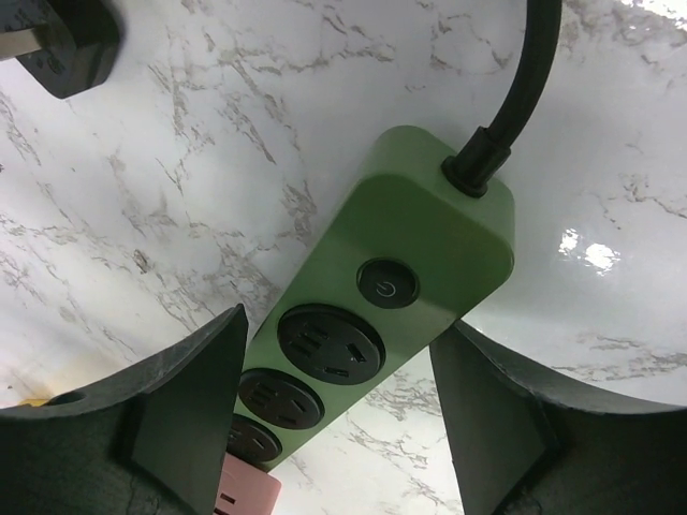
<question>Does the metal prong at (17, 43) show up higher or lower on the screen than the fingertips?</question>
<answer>higher</answer>
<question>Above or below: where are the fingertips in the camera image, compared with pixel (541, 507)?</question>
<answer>above</answer>
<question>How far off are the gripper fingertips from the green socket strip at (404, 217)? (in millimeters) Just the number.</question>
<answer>61</answer>
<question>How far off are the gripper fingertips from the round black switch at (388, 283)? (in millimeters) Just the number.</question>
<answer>42</answer>
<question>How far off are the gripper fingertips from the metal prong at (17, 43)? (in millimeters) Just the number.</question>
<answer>127</answer>
